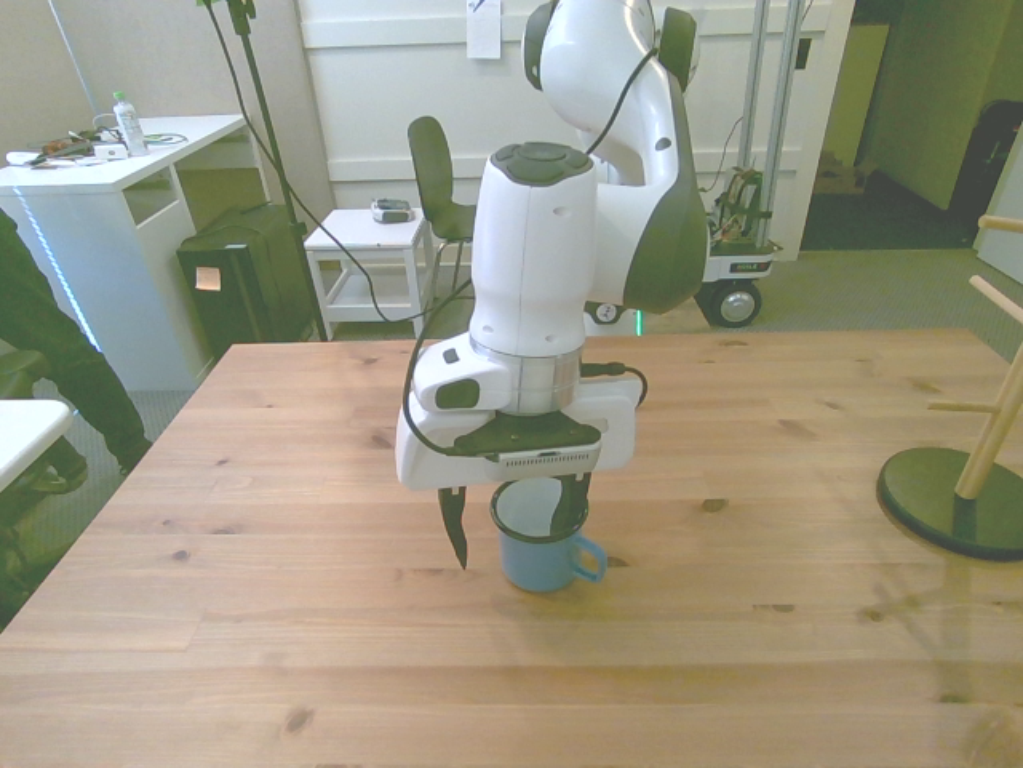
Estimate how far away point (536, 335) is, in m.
0.436
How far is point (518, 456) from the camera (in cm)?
51.0
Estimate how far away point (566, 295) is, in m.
0.426
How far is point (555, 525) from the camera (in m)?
0.564
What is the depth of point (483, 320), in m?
0.447
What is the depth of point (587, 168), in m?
0.408
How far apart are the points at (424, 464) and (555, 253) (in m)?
0.195
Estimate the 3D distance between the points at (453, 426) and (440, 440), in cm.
1.5
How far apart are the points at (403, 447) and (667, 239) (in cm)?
25.1
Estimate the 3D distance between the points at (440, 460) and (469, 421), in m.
0.039
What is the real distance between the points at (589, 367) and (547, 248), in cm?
12.8
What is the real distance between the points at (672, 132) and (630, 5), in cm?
16.5
